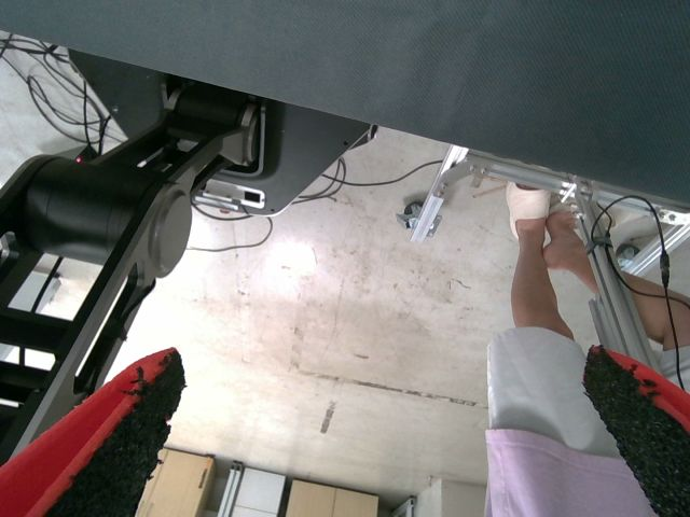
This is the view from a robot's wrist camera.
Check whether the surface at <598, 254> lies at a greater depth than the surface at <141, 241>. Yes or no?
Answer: yes
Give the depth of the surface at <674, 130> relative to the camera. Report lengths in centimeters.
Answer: I'd estimate 17.5 cm.
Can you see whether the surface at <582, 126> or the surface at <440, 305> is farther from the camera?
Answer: It would be the surface at <440, 305>.
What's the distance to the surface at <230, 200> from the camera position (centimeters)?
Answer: 97.0 cm.
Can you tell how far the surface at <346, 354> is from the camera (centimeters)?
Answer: 217.2 cm from the camera.
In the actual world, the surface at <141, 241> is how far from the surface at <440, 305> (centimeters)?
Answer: The distance is about 146.4 cm.
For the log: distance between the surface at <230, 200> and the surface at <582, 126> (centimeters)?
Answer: The distance is about 88.1 cm.
